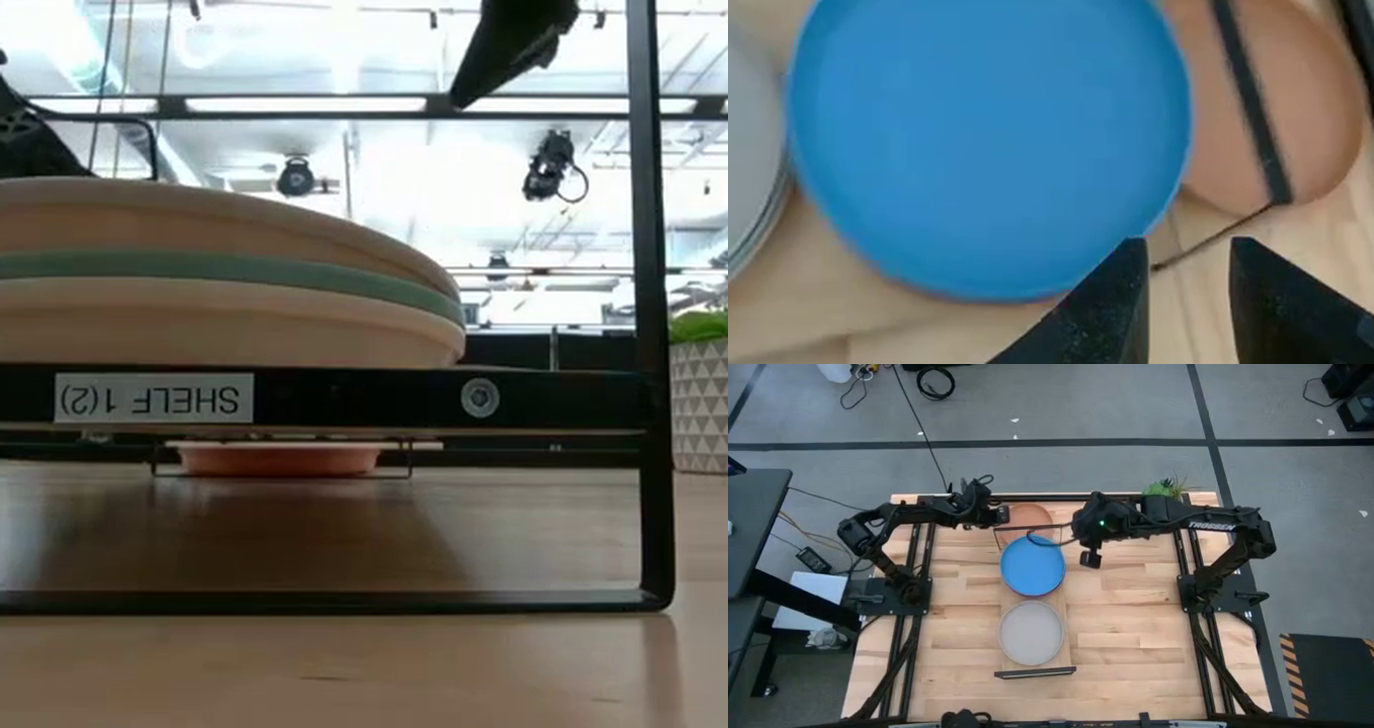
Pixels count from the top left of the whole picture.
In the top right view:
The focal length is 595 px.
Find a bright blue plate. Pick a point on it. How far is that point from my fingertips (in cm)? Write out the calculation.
Where the fingertips would meet: pixel (1196, 258), depth ≈ 10.9 cm
Bright blue plate: pixel (988, 110), depth ≈ 30.8 cm
Forward = object depth - fingertip depth = 30.8 - 10.9 = 19.9 cm
Right of the fingertips ≈ -8.8 cm
Down from the fingertips ≈ -4.3 cm
Straight-line distance = √(forward² + right² + down²) = √(19.9² + (-8.8)² + (-4.3)²) = 22.2 cm
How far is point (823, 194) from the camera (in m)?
0.267
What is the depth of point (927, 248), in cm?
28.3
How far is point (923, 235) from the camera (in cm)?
28.5
